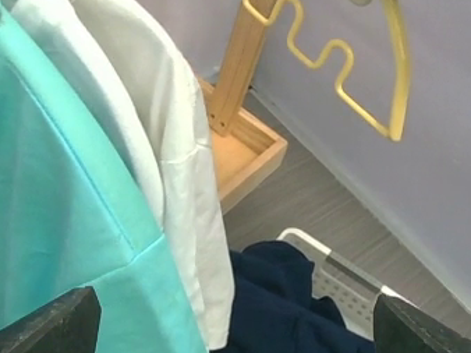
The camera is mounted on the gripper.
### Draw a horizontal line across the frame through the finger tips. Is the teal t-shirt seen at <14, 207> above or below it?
above

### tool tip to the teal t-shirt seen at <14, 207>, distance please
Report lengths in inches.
8.2 inches

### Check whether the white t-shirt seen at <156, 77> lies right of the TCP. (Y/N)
N

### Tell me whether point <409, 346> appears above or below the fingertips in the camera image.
below

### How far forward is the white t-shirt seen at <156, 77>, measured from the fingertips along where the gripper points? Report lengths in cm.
16.4 centimeters

